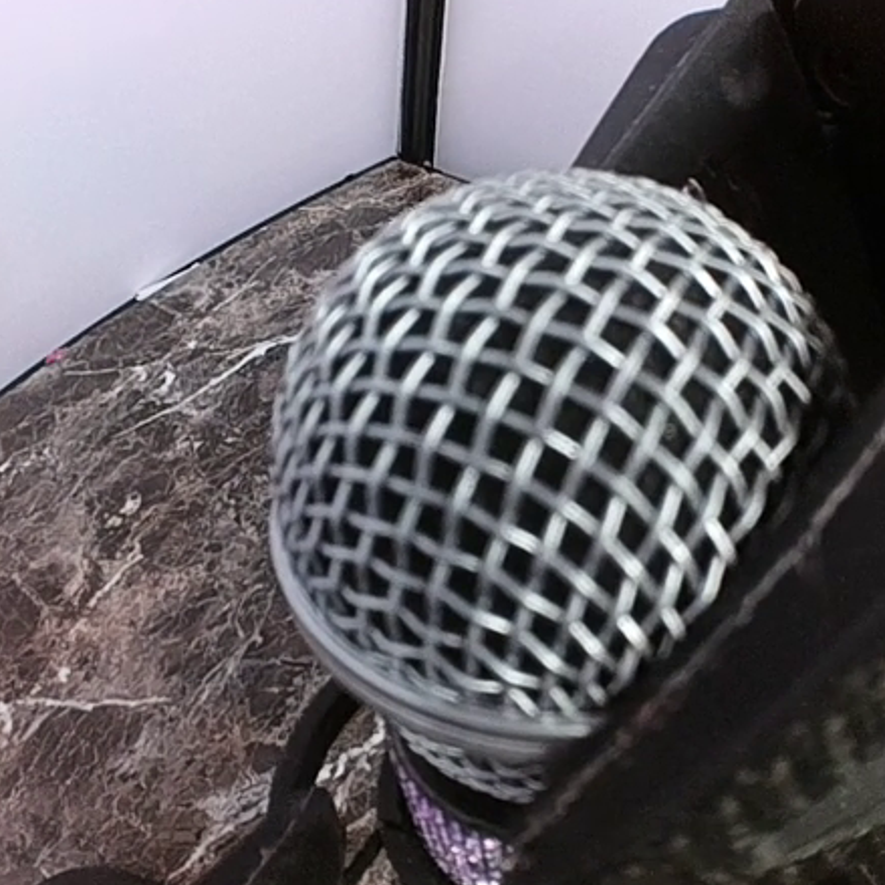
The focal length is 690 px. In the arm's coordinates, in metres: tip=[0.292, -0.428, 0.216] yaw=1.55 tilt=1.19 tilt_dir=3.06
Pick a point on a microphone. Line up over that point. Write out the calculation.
Microphone: at (561, 384)
Where the gripper would land: (557, 824)
Gap right in the image ≈ -0.011 m
Gap up in the image ≈ 0.003 m
Image right, in the arm's axes = (cos(yaw), sin(yaw)) = (cos(1.55), sin(1.55)) = (0.021, 1.000)
Image up, in the arm's axes = (-sin(yaw), cos(yaw)) = (-1.000, 0.021)
Move = gap right * image right + gap up * image up = -0.011 * (0.021, 1.000) + 0.003 * (-1.000, 0.021) = (-0.003, -0.011) m
Goal = tip + move = (0.292, -0.428) + (-0.003, -0.011) = (0.289, -0.439) m
Distance to move = sqrt((-0.003)^2 + (-0.011)^2) = 0.011 m
Lined up before the move (within 0.02 m)? 0.011 < 0.02, so yes
